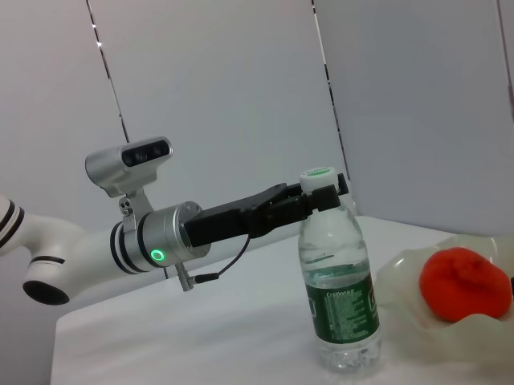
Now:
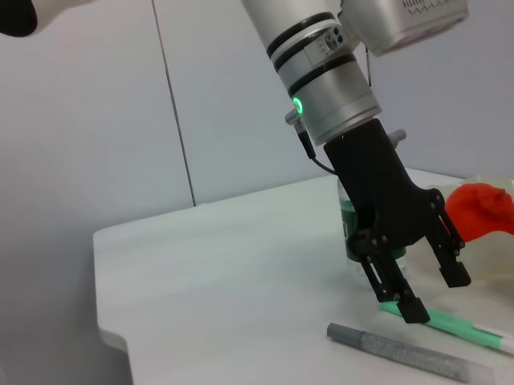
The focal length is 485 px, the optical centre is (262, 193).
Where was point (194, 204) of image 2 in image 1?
[166, 277]
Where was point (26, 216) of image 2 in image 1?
out of view
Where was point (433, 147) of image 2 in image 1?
[409, 200]
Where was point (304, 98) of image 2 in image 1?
moved
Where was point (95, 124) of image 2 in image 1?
[54, 203]
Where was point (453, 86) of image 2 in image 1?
[421, 138]
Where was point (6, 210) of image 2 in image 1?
out of view
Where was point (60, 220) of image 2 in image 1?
[21, 308]
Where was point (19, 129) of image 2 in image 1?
out of view
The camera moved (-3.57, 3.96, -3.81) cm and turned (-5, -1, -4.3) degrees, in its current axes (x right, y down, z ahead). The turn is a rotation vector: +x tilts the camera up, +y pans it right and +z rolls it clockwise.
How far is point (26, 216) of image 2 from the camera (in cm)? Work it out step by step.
Match in image 1: out of view, so can't triangulate
Depth ≈ 84.0 cm
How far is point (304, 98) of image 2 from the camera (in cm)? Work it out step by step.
Match in image 1: it moved, so can't triangulate
Depth ≈ 37.3 cm
